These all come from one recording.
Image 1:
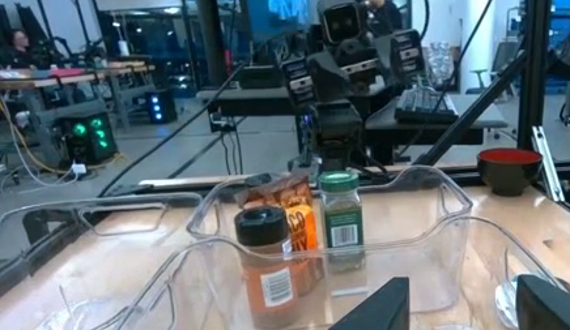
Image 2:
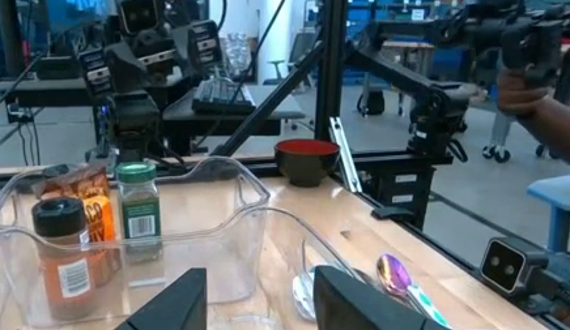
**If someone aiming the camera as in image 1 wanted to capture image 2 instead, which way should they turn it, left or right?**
right

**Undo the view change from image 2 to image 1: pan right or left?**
right

